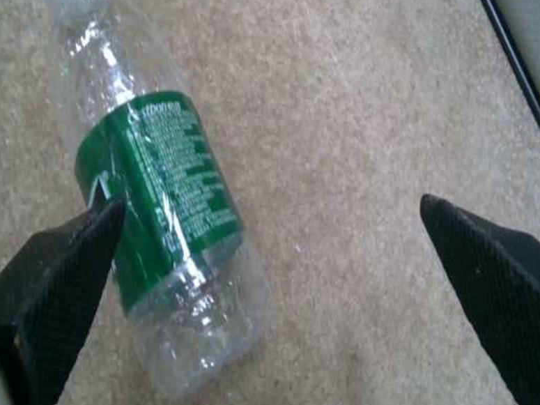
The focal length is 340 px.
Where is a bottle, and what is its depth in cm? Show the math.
Position in the image: (188, 272)
Edge pixels: (77, 181), (204, 136)
Size in pixels = √((204 - 77)² + (181 - 136)²) = 135 px
Actual size ≈ 5.7 cm
Distance from the camera = focal length · actual size / size in pixels = 340 · 5.7 / 135 = 14.4 cm
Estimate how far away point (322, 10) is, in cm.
30.2
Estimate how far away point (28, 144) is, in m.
0.18
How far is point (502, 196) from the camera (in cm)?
35.1
